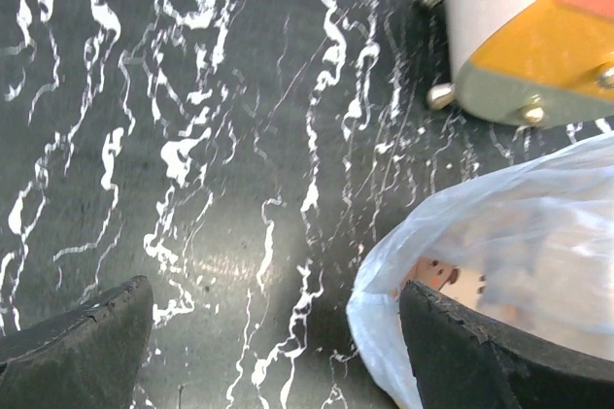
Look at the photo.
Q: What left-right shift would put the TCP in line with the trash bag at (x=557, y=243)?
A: Right by 14.0cm.
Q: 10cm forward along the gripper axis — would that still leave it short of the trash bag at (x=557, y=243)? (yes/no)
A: No.
